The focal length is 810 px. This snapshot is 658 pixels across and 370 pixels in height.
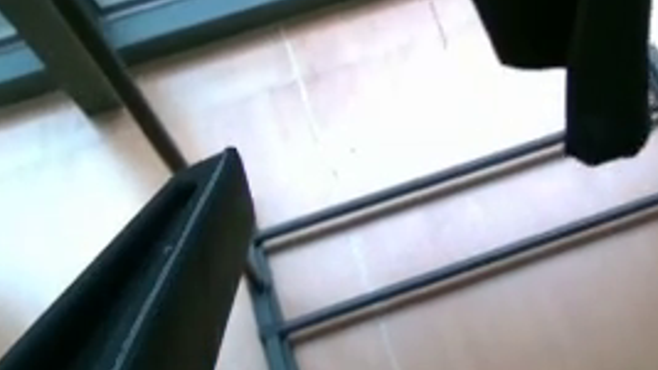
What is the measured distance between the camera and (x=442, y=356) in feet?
3.895

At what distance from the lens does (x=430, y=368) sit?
118.0 cm

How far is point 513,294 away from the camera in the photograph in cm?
121.3

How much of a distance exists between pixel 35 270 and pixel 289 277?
1.310 feet

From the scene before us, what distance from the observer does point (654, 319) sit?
1158 mm

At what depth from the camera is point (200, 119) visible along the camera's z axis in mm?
1410

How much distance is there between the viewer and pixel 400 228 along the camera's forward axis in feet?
4.232

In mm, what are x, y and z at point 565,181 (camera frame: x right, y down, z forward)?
(387, -7, 1275)

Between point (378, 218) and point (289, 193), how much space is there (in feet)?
0.489

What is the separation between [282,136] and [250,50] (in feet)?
0.575

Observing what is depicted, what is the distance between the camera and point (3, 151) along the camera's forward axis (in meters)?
1.465

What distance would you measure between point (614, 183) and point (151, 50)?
82.3 centimetres

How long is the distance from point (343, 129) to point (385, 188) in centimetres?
12.9

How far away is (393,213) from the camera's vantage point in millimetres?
1301

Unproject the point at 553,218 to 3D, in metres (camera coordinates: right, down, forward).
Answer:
(0.360, 0.053, 1.254)

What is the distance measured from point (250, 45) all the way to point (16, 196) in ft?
1.474

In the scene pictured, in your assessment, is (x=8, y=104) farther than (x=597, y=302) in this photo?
Yes

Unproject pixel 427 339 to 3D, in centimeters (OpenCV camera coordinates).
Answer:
(15.0, 23.2, 120.4)

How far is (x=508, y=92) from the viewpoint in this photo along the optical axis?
53.07 inches

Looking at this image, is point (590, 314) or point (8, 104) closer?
point (590, 314)
